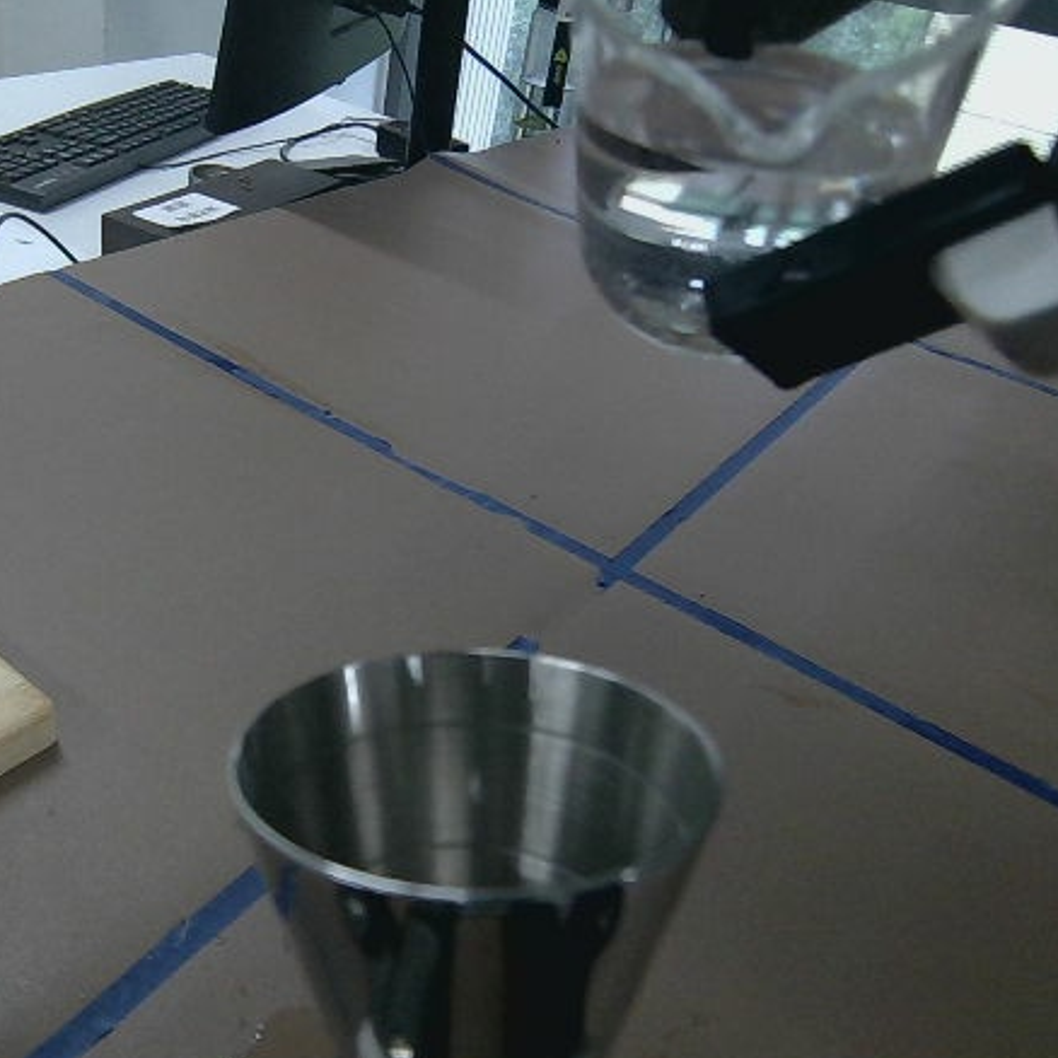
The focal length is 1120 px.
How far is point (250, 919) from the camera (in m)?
0.333
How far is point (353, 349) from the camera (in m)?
0.659
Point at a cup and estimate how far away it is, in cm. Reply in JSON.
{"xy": [477, 822], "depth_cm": 13.8}
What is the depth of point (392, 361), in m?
0.650
